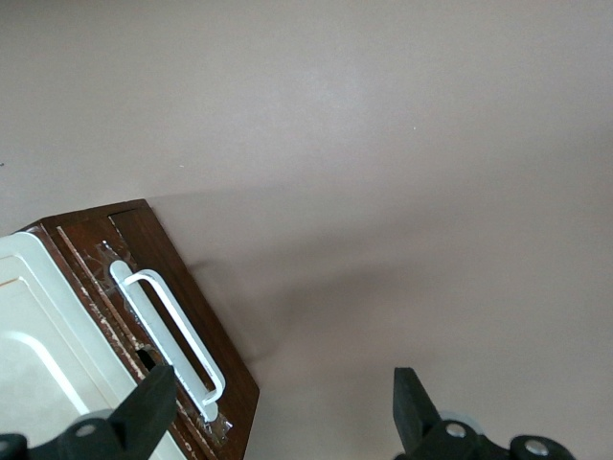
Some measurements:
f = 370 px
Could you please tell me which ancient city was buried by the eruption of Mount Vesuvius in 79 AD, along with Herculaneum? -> Pompeii.
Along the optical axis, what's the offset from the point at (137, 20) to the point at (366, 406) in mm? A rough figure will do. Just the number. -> 129
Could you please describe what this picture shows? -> The picture shows a scuffed dark brown wooden piece with a white handle and a pale panel on the left, a plain greyish surface filling most of the view, and two black gripper fingers along the bottom.
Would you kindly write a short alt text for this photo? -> A worn dark brown wooden piece with a white handle against a plain pale surface, with black gripper fingers at the bottom edge.
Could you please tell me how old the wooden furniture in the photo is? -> Sorry, the photo can't tell me that.
